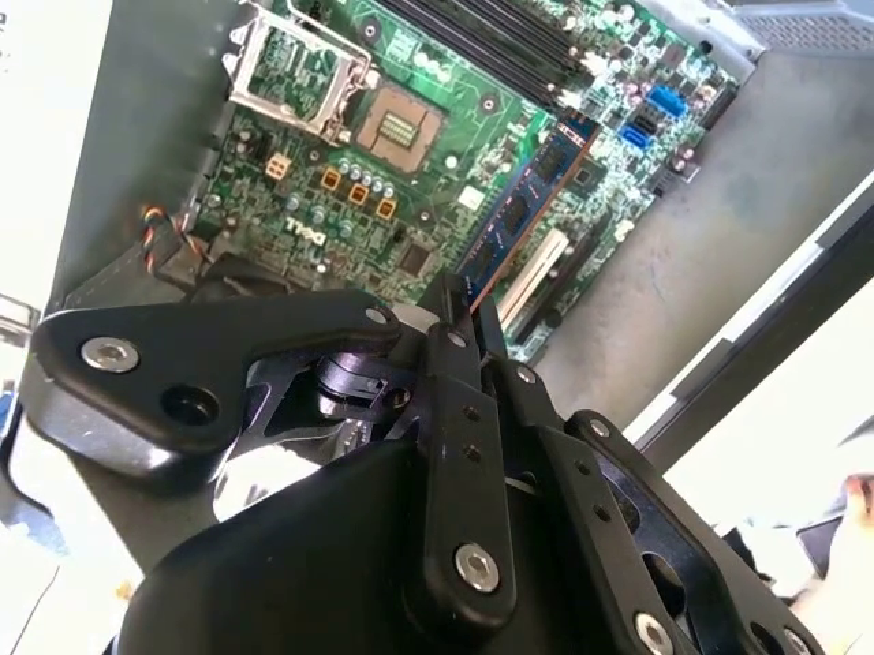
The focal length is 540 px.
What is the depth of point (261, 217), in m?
0.33
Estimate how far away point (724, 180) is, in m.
0.29
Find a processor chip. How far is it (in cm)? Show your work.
Position in the image: (399, 130)
Opposite edges: (368, 112), (430, 146)
Size in pixels = √((430 - 368)² + (146 - 112)²) = 71 px
Actual size ≈ 4.0 cm
Distance = focal length × actual size / size in pixels = 540 × 4.0 / 71 = 30.4 cm
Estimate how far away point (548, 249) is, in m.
0.34
